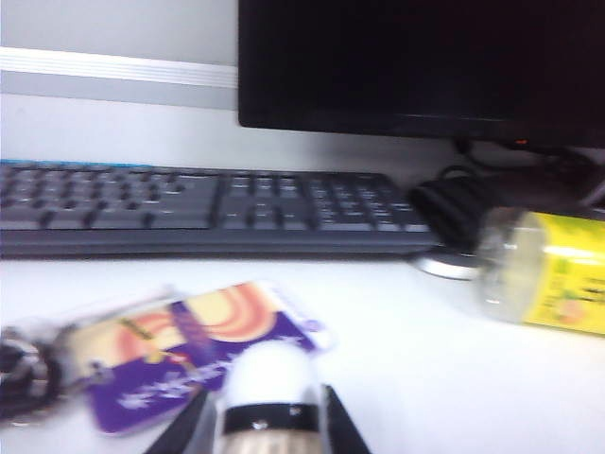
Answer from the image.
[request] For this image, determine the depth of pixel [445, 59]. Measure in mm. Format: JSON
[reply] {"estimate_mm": 273}
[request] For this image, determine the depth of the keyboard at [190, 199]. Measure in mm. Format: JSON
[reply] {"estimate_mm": 306}
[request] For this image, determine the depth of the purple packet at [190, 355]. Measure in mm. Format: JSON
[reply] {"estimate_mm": 194}
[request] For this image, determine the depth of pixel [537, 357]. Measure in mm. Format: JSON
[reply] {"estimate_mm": 222}
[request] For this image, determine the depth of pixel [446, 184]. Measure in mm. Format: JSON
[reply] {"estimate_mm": 343}
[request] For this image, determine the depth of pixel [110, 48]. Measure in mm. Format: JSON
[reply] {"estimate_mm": 359}
